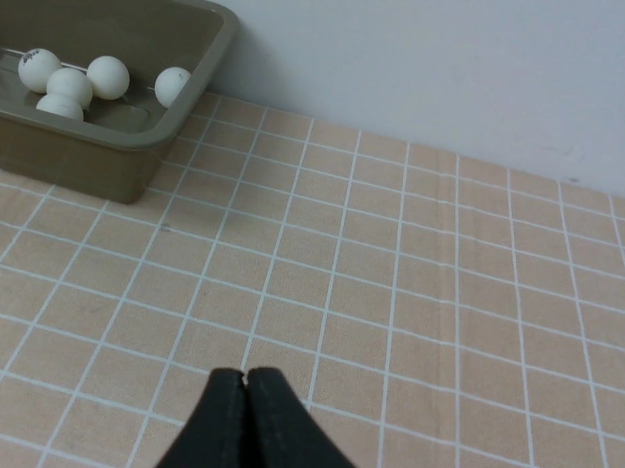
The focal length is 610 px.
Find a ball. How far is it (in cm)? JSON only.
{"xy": [108, 75], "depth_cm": 56.7}
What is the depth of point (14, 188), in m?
0.500
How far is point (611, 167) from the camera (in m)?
0.564
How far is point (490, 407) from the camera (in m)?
0.409
